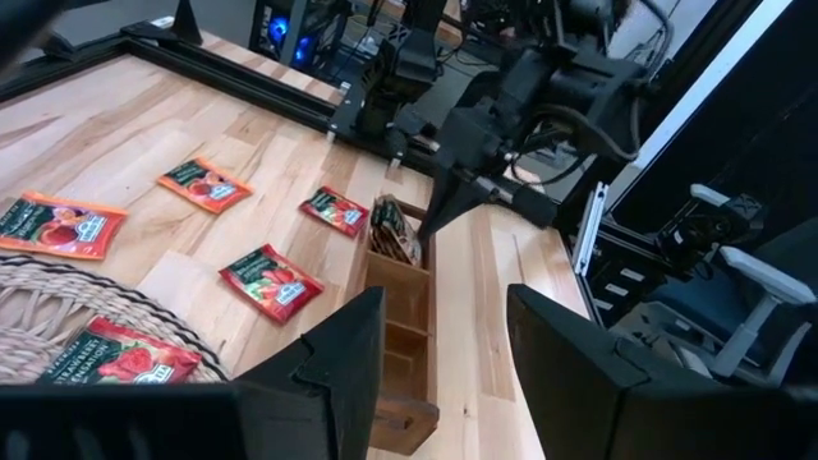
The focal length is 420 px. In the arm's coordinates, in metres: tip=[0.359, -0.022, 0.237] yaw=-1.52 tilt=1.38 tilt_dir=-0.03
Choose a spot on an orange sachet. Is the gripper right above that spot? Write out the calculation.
Orange sachet: at (197, 179)
Spot straight below the gripper: below the picture
Offset right in the picture ≈ -0.179 m
Offset up in the picture ≈ 0.325 m
Picture right, in the arm's axes = (cos(yaw), sin(yaw)) = (cos(-1.52), sin(-1.52)) = (0.051, -0.999)
Picture up, in the arm's axes = (-sin(yaw), cos(yaw)) = (0.999, 0.051)
Move = offset right × picture right + offset up × picture up = -0.179 × (0.051, -0.999) + 0.325 × (0.999, 0.051) = (0.316, 0.195) m
Target = tip + move = (0.359, -0.022) + (0.316, 0.195) = (0.675, 0.173) m
Length of the move = √(0.316² + 0.195²) = 0.371 m
Lined up (within 0.02 m)? 0.371 ≥ 0.02, so no
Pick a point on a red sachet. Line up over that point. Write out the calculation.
Red sachet: at (262, 275)
Spot straight below the gripper: below the picture
Offset right in the picture ≈ -0.073 m
Offset up in the picture ≈ 0.223 m
Picture right, in the arm's axes = (cos(yaw), sin(yaw)) = (cos(-1.52), sin(-1.52)) = (0.051, -0.999)
Picture up, in the arm's axes = (-sin(yaw), cos(yaw)) = (0.999, 0.051)
Move = offset right × picture right + offset up × picture up = -0.073 × (0.051, -0.999) + 0.223 × (0.999, 0.051) = (0.219, 0.084) m
Target = tip + move = (0.359, -0.022) + (0.219, 0.084) = (0.578, 0.062) m
Length of the move = √(0.219² + 0.084²) = 0.235 m
Already lined up (within 0.02 m)? 0.235 ≥ 0.02, so no
